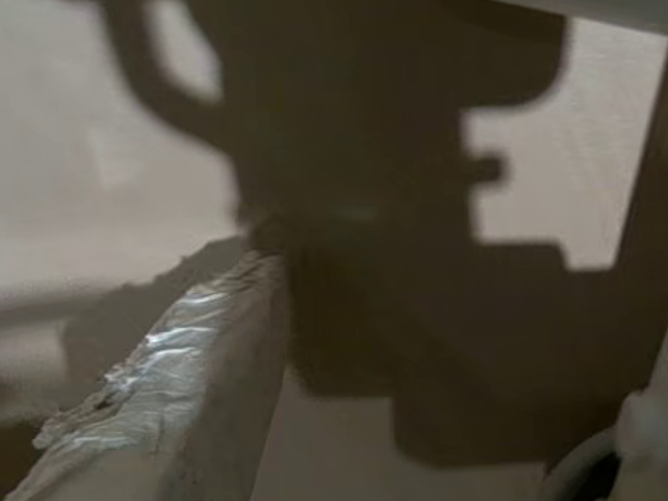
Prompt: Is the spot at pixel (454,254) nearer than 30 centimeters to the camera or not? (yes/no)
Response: yes

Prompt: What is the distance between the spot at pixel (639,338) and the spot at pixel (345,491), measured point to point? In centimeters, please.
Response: 5.8 centimeters

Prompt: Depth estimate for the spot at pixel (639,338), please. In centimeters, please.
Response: 14.2 centimeters

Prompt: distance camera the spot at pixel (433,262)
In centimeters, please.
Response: 14.2 centimeters

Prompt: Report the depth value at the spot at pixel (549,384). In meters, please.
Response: 0.147 meters

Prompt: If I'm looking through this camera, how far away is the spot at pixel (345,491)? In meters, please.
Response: 0.160 meters

